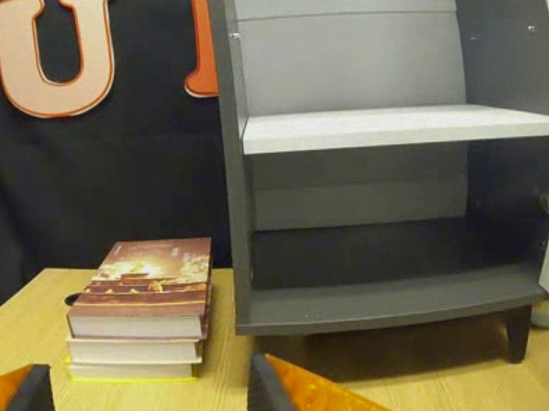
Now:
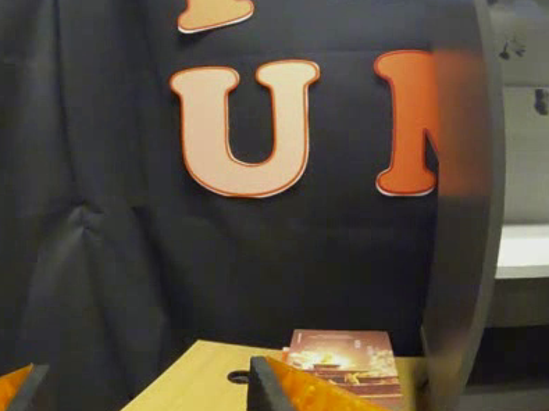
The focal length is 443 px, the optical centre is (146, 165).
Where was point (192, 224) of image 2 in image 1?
[23, 152]
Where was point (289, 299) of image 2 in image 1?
[116, 214]
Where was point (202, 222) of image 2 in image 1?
[31, 149]
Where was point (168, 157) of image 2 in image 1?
out of view
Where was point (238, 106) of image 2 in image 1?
[45, 29]
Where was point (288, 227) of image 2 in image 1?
[105, 141]
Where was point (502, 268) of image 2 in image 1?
[257, 144]
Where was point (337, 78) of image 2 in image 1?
out of view
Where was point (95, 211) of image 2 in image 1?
out of view
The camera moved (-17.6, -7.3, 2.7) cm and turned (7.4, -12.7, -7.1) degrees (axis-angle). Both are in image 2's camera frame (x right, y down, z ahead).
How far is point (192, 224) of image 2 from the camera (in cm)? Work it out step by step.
In image 1: (23, 152)
Lens distortion: too large to triangulate
Depth by eye ≈ 101.7 cm
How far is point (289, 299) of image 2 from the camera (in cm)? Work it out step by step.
In image 1: (116, 214)
Lens distortion: too large to triangulate
Depth by eye ≈ 89.3 cm
